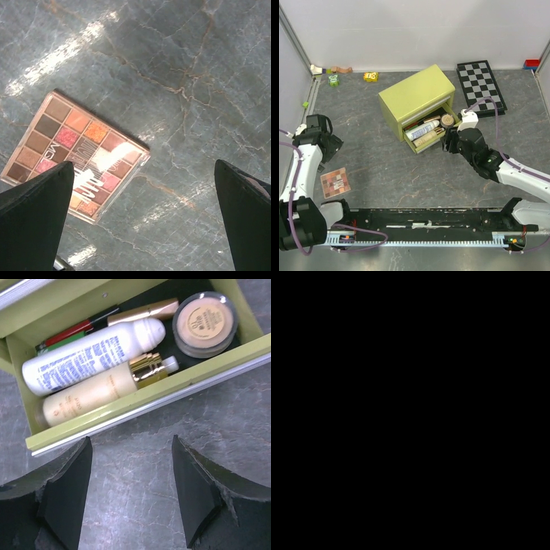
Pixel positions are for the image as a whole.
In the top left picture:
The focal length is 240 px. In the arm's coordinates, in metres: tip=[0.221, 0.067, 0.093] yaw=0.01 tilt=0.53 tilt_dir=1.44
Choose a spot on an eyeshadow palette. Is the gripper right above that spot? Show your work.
Eyeshadow palette: pixel (75, 155)
Spot straight below the gripper: (136, 124)
Offset right in the picture: about -0.057 m
Offset up in the picture: about -0.027 m
Picture right, in the arm's axes = (cos(yaw), sin(yaw)) = (cos(0.01), sin(0.01)) = (1.000, 0.010)
Picture up, in the arm's axes = (-sin(yaw), cos(yaw)) = (-0.010, 1.000)
Move = offset right * picture right + offset up * picture up = -0.057 * (1.000, 0.010) + (-0.027) * (-0.010, 1.000) = (-0.057, -0.028) m
Target = tip + move = (0.221, 0.067) + (-0.057, -0.028) = (0.164, 0.039) m
Distance to move = sqrt((-0.057)^2 + (-0.028)^2) = 0.064 m
Lined up (within 0.02 m)? 0.064 >= 0.02, so no
